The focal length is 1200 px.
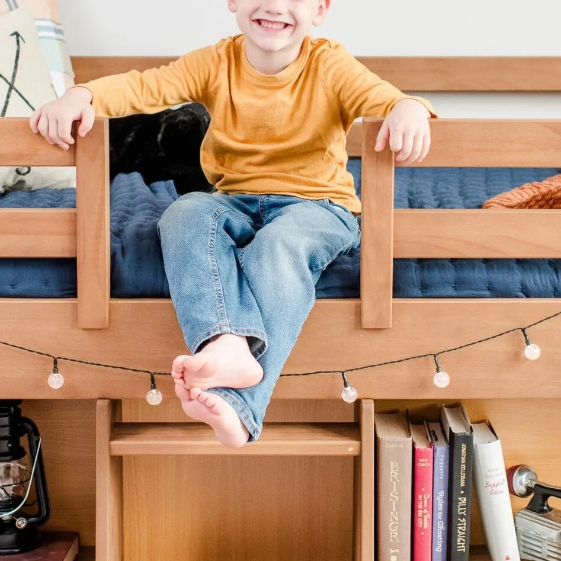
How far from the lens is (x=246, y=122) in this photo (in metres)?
1.72

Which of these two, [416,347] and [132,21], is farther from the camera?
[132,21]

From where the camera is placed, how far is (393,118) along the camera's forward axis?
1513 millimetres

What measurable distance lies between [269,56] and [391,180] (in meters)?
0.28

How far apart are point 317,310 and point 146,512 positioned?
0.52 m

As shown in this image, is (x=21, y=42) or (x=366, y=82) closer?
(x=366, y=82)

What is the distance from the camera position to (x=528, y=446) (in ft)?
6.34

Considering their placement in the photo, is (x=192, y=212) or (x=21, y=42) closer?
(x=192, y=212)

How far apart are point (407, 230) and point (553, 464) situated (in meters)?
0.55

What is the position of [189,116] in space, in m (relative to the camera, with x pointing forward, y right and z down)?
(2.22, -0.17, -0.31)

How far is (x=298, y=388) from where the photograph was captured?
169cm

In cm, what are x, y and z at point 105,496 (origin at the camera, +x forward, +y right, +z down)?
(175, -25, 31)

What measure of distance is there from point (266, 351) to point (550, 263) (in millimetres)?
450

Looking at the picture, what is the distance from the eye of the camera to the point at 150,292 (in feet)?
5.46

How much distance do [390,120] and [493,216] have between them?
211 mm

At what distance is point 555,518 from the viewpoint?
1876 mm

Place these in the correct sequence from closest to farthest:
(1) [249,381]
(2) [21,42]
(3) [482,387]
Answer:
1. (1) [249,381]
2. (3) [482,387]
3. (2) [21,42]

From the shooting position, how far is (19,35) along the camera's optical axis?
2.16 m

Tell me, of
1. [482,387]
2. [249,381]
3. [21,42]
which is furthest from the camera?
[21,42]

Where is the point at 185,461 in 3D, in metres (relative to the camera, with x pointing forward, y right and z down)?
(1.93, -0.15, 0.29)

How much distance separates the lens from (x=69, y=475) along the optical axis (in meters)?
1.93

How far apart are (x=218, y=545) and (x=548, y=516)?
0.52 meters

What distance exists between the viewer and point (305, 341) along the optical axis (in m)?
1.67
